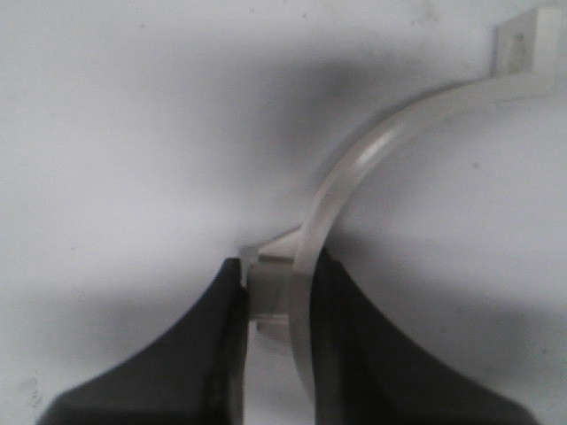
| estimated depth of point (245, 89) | 4.8 inches. |
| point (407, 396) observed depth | 2.5 inches. |
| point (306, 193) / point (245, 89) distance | 1.4 inches. |
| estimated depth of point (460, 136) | 4.9 inches. |
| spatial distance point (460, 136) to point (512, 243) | 1.4 inches. |
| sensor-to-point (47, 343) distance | 5.2 inches. |
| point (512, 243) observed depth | 5.1 inches. |
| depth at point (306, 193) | 5.0 inches. |
